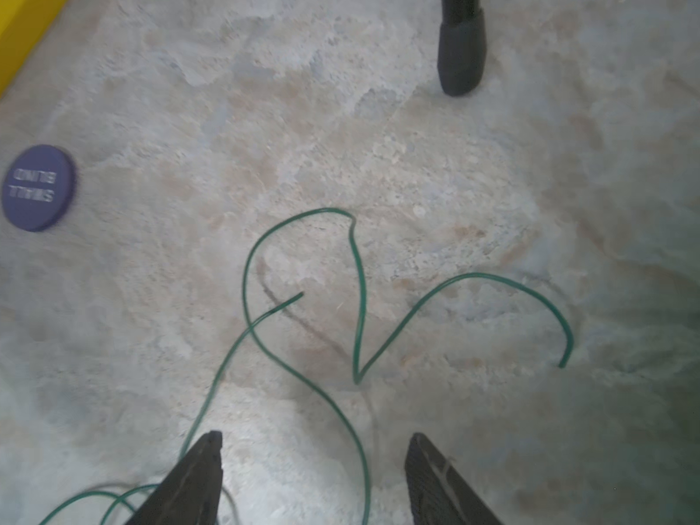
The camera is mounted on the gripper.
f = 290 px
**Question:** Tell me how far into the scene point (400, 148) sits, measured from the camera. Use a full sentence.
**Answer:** Point (400, 148) has a depth from the camera of 150 millimeters.

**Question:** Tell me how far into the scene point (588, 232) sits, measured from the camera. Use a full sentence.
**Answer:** Point (588, 232) has a depth from the camera of 139 millimeters.

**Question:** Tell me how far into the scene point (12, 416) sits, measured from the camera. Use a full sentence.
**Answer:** Point (12, 416) has a depth from the camera of 130 millimeters.

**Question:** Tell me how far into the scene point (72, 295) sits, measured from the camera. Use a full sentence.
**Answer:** Point (72, 295) has a depth from the camera of 142 millimeters.

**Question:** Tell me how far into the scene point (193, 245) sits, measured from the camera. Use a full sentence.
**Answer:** Point (193, 245) has a depth from the camera of 144 millimeters.

